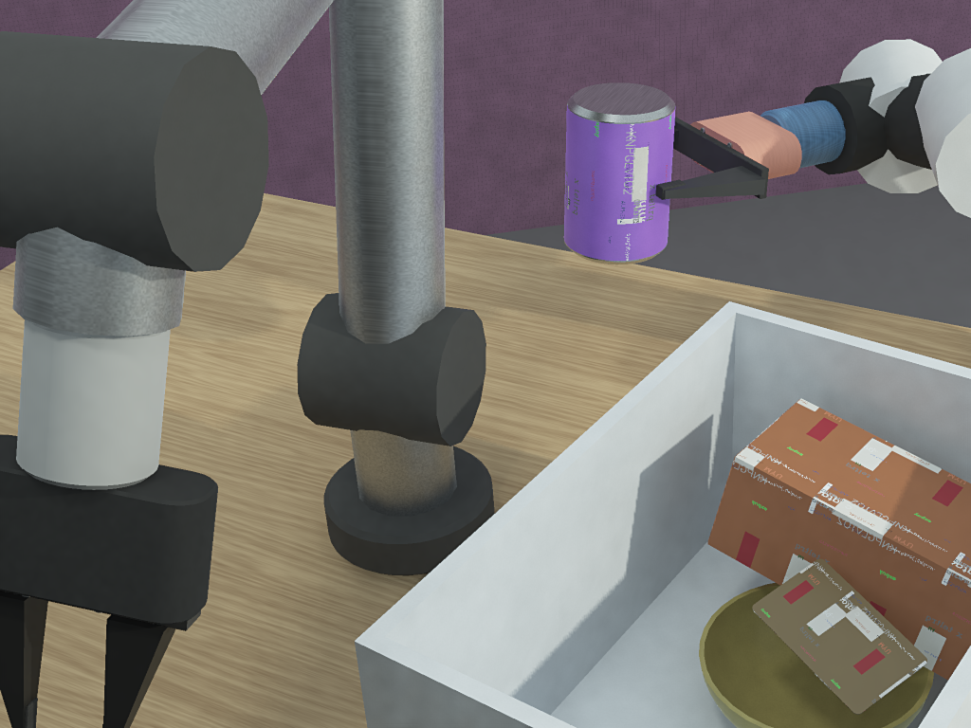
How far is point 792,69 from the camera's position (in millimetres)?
3317

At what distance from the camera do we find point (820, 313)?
4.243ft

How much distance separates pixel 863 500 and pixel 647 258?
26.2 centimetres

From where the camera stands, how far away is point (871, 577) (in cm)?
85.9

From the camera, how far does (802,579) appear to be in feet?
2.85

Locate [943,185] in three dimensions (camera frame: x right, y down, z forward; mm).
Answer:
(301, -118, 990)

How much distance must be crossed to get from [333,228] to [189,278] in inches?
6.11

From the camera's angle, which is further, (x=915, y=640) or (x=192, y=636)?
(x=192, y=636)

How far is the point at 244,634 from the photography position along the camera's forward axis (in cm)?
99.6

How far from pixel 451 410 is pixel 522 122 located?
236.0 cm

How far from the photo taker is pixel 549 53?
3.20 metres

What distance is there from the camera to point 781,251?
3248 millimetres

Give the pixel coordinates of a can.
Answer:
(617, 172)

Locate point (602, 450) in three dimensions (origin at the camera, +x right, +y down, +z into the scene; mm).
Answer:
(68, 50, 873)

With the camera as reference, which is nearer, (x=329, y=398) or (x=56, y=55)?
(x=56, y=55)

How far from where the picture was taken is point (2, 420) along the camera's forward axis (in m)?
1.24

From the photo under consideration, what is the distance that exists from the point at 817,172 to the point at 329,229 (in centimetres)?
219.9

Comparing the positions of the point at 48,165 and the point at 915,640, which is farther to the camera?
the point at 915,640
